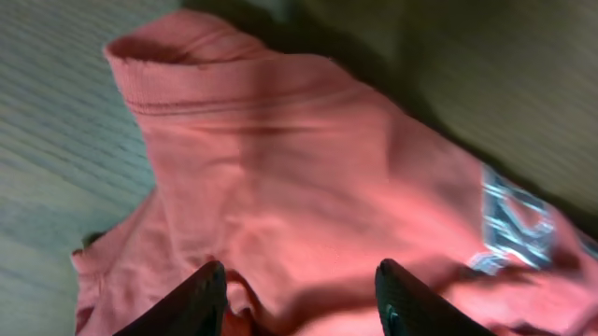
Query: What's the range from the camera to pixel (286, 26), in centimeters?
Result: about 11.7cm
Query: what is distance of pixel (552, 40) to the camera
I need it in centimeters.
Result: about 12.0cm
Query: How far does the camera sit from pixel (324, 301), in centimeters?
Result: about 16.5cm
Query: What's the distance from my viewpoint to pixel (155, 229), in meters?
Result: about 0.152m
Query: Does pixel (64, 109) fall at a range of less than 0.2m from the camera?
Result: yes
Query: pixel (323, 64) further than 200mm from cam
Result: no
